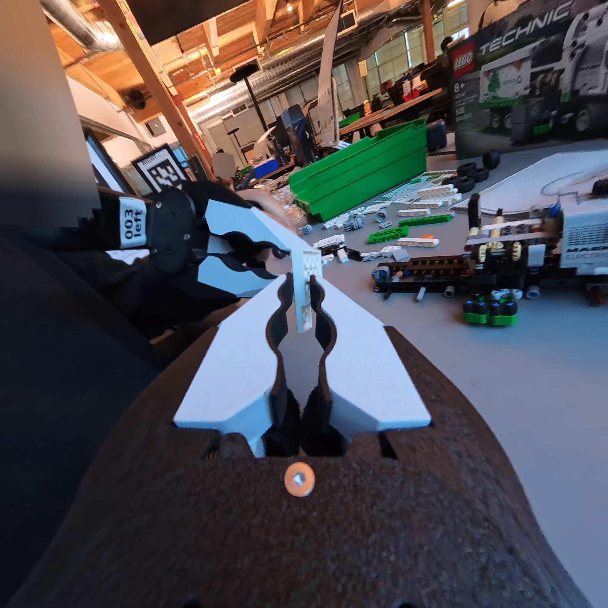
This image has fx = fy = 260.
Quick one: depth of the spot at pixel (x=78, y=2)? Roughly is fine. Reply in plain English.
The distance from the camera to the spot at pixel (x=78, y=2) is 2.7 m.

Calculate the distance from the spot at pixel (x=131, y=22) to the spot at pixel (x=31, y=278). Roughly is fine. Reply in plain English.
The estimated distance from the spot at pixel (x=31, y=278) to the spot at pixel (x=131, y=22) is 4.7 m.

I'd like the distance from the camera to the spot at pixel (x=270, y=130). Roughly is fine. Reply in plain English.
The distance between the lens and the spot at pixel (x=270, y=130) is 3.1 m.

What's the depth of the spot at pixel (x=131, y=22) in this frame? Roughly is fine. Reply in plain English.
The spot at pixel (x=131, y=22) sits 3.0 m from the camera.

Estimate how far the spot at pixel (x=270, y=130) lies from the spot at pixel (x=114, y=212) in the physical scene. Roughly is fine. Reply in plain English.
The spot at pixel (x=114, y=212) and the spot at pixel (x=270, y=130) sit about 3.5 m from each other.

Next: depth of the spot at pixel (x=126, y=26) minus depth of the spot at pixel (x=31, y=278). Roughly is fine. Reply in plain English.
Along the optical axis, the spot at pixel (x=126, y=26) is offset behind the spot at pixel (x=31, y=278) by 2.5 m.

